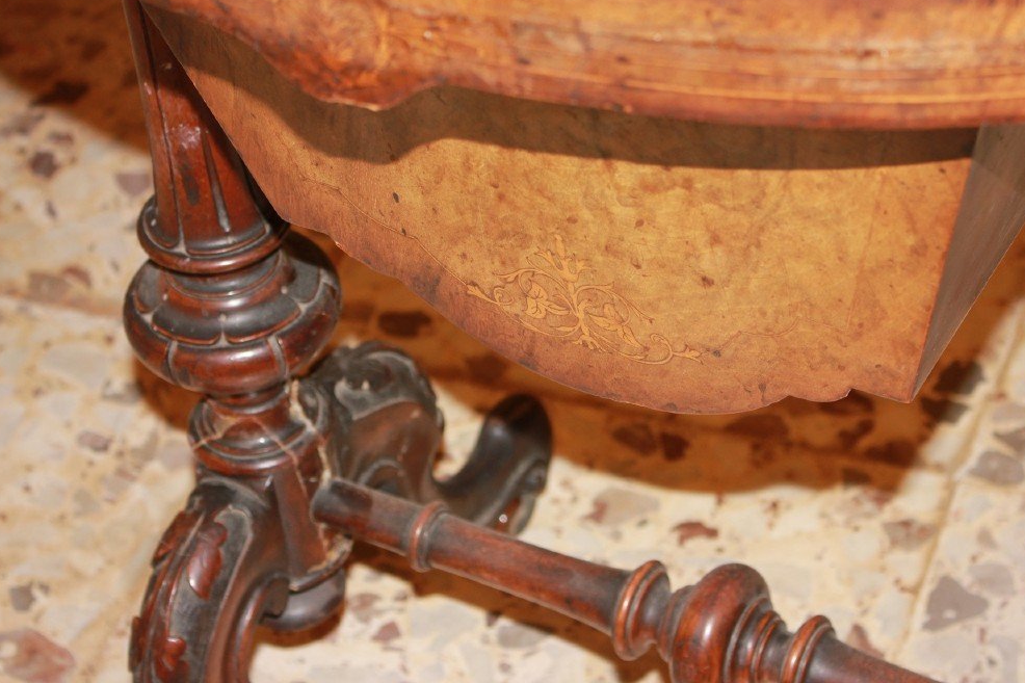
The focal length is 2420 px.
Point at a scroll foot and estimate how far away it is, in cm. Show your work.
Position in the image: (410, 438)
Edge pixels: (303, 383), (540, 490)
Size in pixels = sqrt((540 - 303)**2 + (490 - 383)**2) = 260 px
Physical size ~ 12.5 cm
Distance = focal length * physical size / size in pixels = 2420 * 12.5 / 260 = 116.3 cm
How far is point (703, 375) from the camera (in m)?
0.863
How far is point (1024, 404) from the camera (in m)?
1.348
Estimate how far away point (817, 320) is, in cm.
83.5
